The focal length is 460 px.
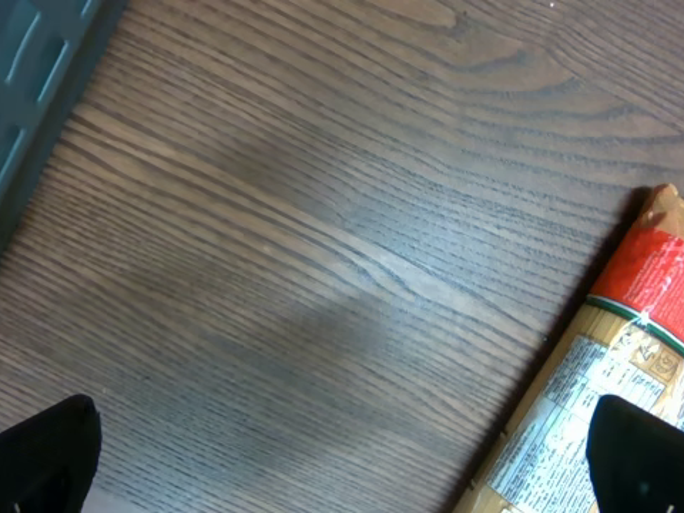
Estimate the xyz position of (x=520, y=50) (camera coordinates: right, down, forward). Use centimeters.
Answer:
(9.0, -10.3, 23.2)

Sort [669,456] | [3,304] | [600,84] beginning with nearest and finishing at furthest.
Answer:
[669,456] < [3,304] < [600,84]

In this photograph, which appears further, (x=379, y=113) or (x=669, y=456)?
(x=379, y=113)

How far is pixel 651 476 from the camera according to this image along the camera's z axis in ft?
0.240

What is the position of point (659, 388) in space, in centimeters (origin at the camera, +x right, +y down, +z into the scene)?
(14.0, 5.8, 20.4)

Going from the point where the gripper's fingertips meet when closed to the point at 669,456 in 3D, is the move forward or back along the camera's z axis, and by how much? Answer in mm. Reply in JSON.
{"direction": "back", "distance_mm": 26}

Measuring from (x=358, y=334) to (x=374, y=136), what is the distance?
0.096 metres

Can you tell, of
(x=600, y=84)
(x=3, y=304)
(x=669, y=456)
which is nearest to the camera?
(x=669, y=456)

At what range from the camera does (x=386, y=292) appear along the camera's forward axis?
22.6 cm

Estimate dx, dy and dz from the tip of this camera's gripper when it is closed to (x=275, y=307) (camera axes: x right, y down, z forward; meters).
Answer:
(-0.030, -0.010, 0.126)

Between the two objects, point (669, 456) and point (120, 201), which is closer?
point (669, 456)

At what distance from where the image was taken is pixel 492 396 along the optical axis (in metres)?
0.230

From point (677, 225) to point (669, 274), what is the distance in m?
0.024

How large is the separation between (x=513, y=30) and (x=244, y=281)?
0.183 meters

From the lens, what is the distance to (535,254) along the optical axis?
0.232 m

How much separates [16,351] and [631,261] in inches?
11.36

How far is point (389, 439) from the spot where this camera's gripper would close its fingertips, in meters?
0.144

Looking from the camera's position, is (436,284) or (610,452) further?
(436,284)

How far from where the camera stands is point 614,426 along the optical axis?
0.270 ft

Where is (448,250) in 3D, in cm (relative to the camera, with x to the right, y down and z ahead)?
(5.2, -0.3, 22.8)

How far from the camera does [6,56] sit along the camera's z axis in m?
0.139

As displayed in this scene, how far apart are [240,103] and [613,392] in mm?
215

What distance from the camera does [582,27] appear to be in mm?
235

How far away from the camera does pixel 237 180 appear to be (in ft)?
0.722

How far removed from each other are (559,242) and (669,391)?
8.1 cm

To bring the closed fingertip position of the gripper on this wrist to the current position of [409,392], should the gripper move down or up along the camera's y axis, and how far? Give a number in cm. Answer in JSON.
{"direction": "down", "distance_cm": 3.3}

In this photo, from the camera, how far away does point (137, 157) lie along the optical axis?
0.216 m
